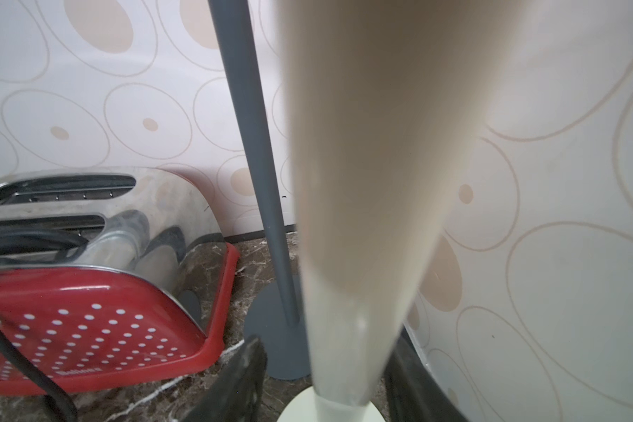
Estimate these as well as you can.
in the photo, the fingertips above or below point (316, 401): Above.
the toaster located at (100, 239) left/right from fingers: 19.5 centimetres to the left.
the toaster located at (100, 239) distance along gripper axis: 10.8 centimetres.
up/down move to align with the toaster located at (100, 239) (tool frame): 2.5 centimetres down.
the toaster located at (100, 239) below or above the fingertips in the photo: Above.
